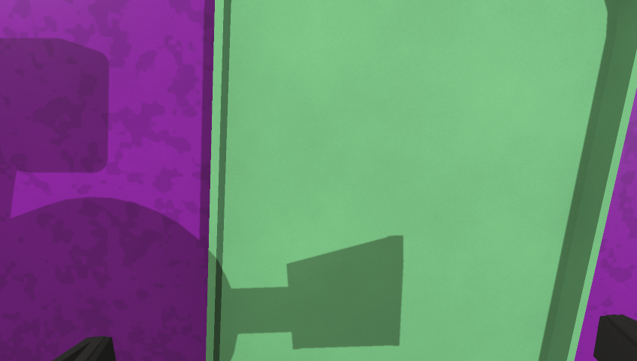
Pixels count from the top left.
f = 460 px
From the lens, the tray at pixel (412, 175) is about 18.2 cm away.
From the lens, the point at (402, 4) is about 16.7 cm away.
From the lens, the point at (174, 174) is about 18.4 cm away.
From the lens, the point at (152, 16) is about 17.1 cm away.
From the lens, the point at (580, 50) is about 17.1 cm away.
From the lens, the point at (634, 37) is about 16.0 cm away.
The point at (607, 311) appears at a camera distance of 19.9 cm.
